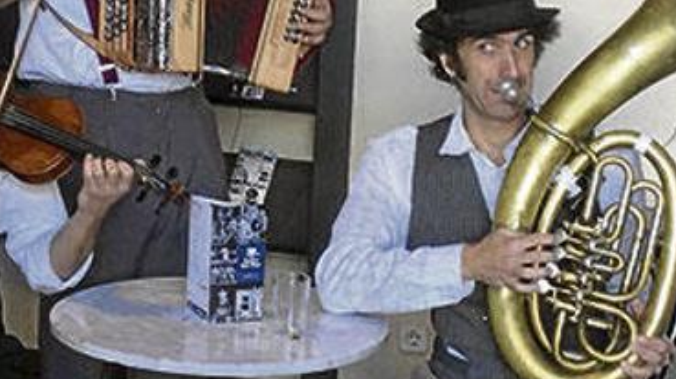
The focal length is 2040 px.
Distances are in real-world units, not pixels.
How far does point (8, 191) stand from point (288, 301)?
1.72 feet

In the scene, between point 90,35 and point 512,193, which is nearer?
point 512,193

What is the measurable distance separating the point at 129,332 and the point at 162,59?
0.77 meters

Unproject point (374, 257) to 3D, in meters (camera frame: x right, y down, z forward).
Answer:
(0.06, 0.11, 3.29)

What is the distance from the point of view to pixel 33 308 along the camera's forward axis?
215 inches

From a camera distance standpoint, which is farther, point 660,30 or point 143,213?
point 143,213

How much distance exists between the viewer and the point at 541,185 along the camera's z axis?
3.14 metres

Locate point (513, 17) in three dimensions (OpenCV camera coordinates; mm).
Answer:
(286, -280, 3336)

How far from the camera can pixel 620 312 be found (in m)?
3.15

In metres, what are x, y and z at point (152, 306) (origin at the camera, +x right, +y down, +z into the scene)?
(-0.31, 0.20, 3.44)

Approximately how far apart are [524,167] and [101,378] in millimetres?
1213

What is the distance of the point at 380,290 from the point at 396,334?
6.11ft

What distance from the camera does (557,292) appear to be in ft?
10.3

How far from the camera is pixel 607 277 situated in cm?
318

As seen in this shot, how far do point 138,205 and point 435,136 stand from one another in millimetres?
794

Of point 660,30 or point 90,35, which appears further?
point 90,35

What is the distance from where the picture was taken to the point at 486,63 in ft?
11.0

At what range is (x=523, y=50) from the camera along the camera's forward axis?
3375 millimetres

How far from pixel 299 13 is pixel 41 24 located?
51 centimetres

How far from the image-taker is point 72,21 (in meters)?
3.91

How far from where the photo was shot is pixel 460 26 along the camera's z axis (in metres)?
3.34
